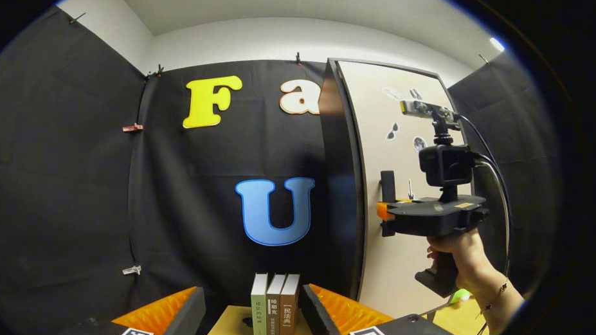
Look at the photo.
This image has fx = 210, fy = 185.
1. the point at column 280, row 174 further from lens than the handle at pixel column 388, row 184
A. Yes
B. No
A
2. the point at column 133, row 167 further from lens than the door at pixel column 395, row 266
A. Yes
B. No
A
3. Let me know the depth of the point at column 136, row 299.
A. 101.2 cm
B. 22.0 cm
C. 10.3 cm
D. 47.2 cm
D
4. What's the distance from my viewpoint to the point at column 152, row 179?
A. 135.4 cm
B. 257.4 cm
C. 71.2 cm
C
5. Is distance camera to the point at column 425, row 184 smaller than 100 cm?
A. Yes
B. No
A
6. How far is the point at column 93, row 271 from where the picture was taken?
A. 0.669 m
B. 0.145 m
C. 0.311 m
C
